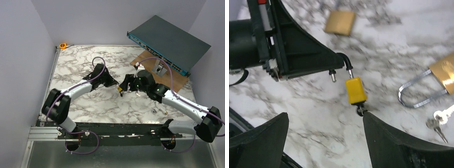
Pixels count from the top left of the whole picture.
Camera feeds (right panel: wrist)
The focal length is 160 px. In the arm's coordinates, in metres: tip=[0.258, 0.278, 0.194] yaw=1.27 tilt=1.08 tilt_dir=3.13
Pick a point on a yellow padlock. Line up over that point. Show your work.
Yellow padlock: at (356, 90)
Spot straight below the gripper: (371, 115)
Error right in the picture ≈ 0.001 m
Error up in the picture ≈ 0.037 m
Picture right, in the arm's axes = (cos(yaw), sin(yaw)) = (cos(1.27), sin(1.27)) = (0.296, 0.955)
Picture up, in the arm's axes = (-sin(yaw), cos(yaw)) = (-0.955, 0.296)
Move = error right × picture right + error up × picture up = 0.001 × (0.296, 0.955) + 0.037 × (-0.955, 0.296) = (-0.035, 0.012) m
New position = tip + move = (0.258, 0.278) + (-0.035, 0.012) = (0.223, 0.290) m
Distance to move = √((-0.035)² + 0.012²) = 0.037 m
Lined up before moving (within 0.02 m)? 0.037 ≥ 0.02, so no
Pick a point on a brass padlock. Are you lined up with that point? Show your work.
Brass padlock: at (446, 72)
Spot straight below the gripper: (371, 115)
Error right in the picture ≈ 0.126 m
Error up in the picture ≈ 0.065 m
Picture right, in the arm's axes = (cos(yaw), sin(yaw)) = (cos(1.27), sin(1.27)) = (0.296, 0.955)
Picture up, in the arm's axes = (-sin(yaw), cos(yaw)) = (-0.955, 0.296)
Move = error right × picture right + error up × picture up = 0.126 × (0.296, 0.955) + 0.065 × (-0.955, 0.296) = (-0.025, 0.140) m
New position = tip + move = (0.258, 0.278) + (-0.025, 0.140) = (0.233, 0.418) m
Distance to move = √((-0.025)² + 0.140²) = 0.142 m
Lined up (within 0.02 m)? 0.142 ≥ 0.02, so no
